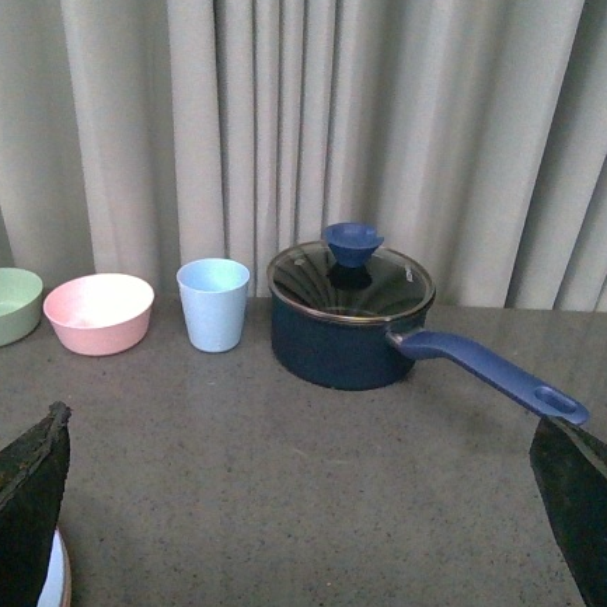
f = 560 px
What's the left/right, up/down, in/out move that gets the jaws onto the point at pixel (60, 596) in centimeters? left 11.9 / down 23.9 / forward 11.9
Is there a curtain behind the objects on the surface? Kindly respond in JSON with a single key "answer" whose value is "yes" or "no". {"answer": "yes"}
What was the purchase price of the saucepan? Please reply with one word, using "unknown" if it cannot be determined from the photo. Unknown
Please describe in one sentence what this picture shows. The picture shows a dark blue saucepan with a glass lid, a light blue cup, a pink bowl and a partly visible green bowl on a grey speckled surface in front of pale curtains, with dark gripper fingers at the edges.
